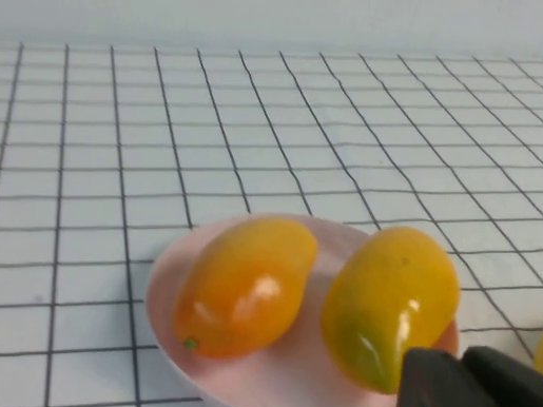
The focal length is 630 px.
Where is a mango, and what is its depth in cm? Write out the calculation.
Location: (241, 289)
Endpoints: (189, 268), (299, 305)
Size in the image = sqrt((299 - 189)^2 + (305 - 268)^2) = 116 px
Actual size: about 6.5 cm
Distance from the camera = focal length * actual size / size in the image = 630 * 6.5 / 116 = 35.3 cm
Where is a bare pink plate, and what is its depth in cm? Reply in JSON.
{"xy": [286, 389], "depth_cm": 35.3}
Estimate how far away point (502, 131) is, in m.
0.597
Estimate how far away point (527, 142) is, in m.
0.581
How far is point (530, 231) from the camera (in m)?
0.478
